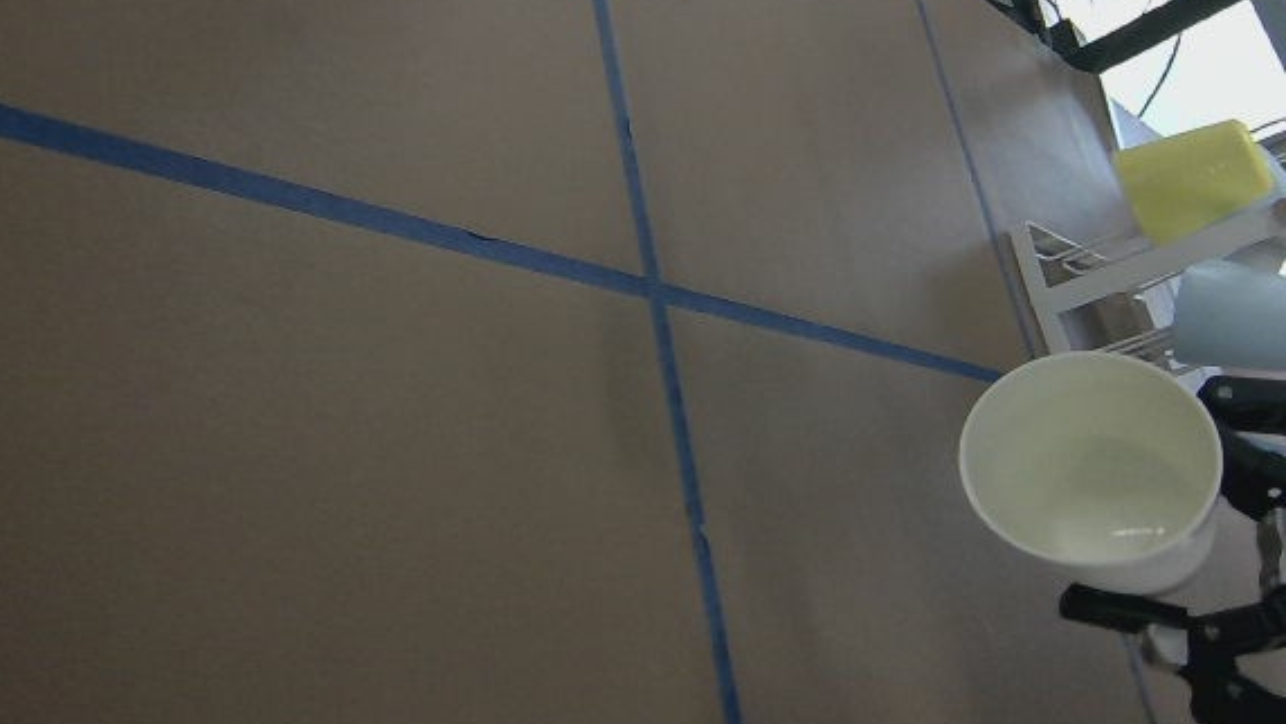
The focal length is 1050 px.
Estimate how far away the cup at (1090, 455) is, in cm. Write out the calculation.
True size: about 8.2 cm
Edges: (1074, 576), (1105, 353)
Size in the image = sqrt((1105 - 1074)^2 + (576 - 353)^2) = 225 px
Depth = focal length * true size / size in the image = 1050 * 8.2 / 225 = 38.3 cm
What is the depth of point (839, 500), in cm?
48.9
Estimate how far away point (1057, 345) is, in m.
0.743
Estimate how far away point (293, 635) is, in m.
0.283
